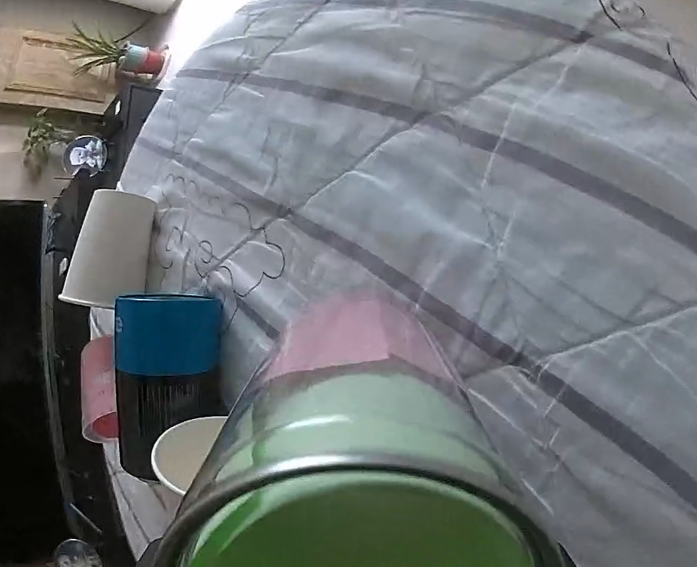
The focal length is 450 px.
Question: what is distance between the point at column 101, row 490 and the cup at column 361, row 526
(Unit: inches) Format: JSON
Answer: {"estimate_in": 66.7}

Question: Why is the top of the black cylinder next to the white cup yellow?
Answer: The top of the black cylinder is blue, not yellow.

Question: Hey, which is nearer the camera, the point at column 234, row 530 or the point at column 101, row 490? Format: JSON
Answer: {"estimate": "point at column 234, row 530"}

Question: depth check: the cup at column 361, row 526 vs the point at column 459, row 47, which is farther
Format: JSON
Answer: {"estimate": "point at column 459, row 47"}

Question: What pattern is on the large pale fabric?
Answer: Dark stripes and thin scrolling lines

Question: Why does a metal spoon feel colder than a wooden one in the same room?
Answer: Metal conducts heat away from your hand faster than wood does.

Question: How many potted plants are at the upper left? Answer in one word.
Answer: Two

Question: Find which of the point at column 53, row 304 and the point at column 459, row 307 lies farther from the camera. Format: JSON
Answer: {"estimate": "point at column 53, row 304"}

